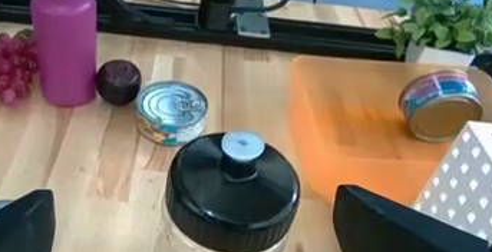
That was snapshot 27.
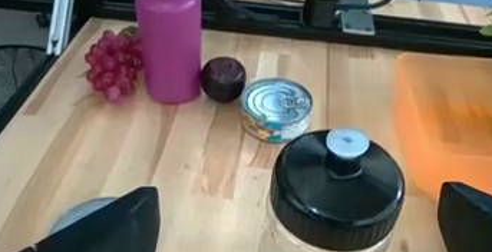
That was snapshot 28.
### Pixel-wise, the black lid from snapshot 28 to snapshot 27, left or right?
Left

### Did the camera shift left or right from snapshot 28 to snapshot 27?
Right

